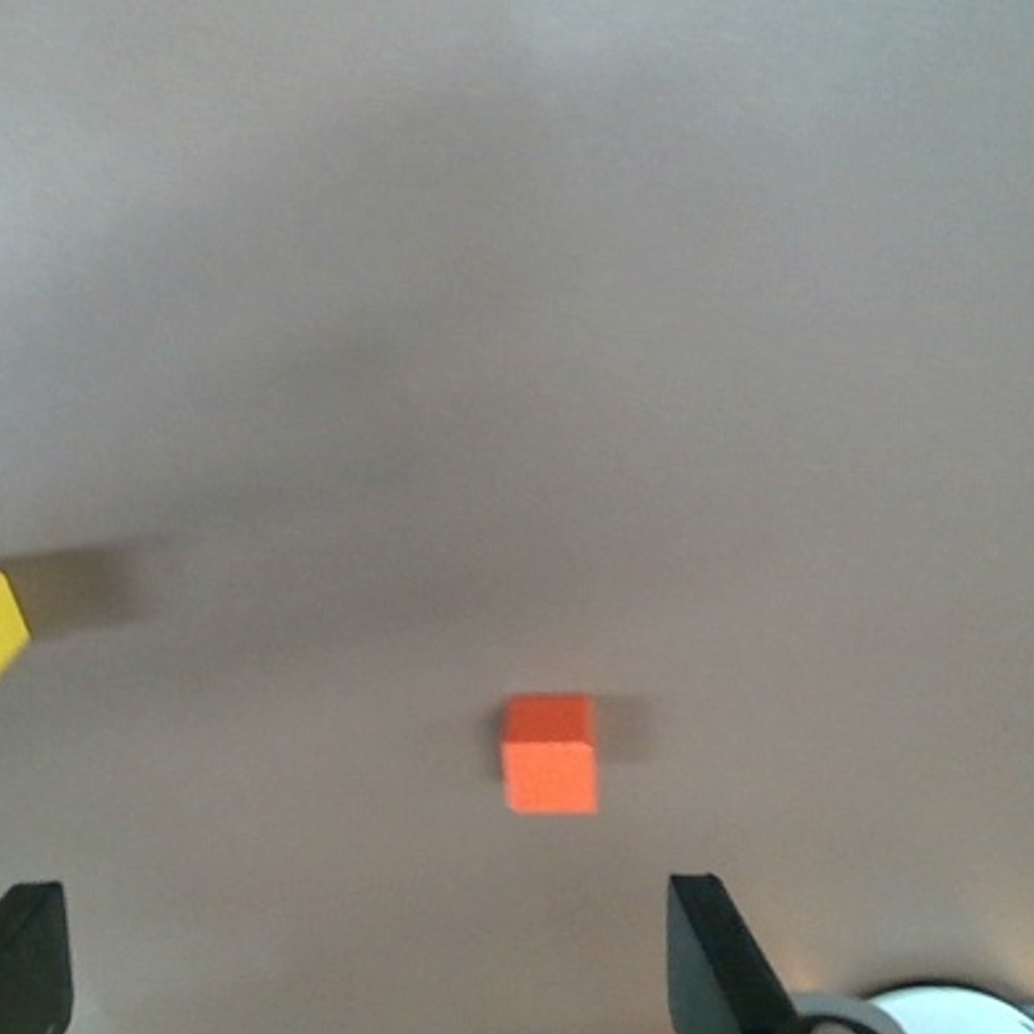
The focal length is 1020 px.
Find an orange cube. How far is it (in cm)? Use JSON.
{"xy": [548, 727], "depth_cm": 59.6}
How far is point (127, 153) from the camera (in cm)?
51.0
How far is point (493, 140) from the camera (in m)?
0.486
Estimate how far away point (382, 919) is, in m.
0.730
